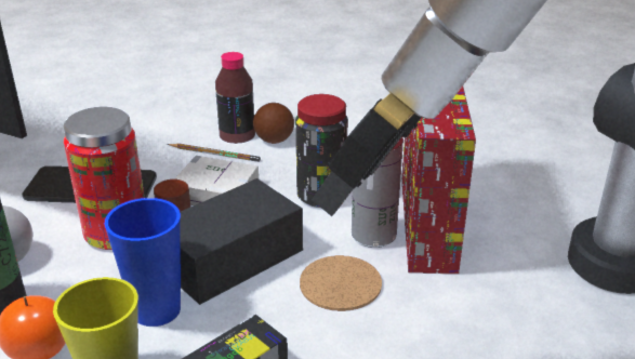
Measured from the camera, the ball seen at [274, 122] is 1043 mm away.
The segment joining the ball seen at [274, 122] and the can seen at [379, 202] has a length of 259 mm.
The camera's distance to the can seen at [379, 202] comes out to 839 mm.
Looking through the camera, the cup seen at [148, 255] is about 712 mm away.
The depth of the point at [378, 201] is 839 mm.
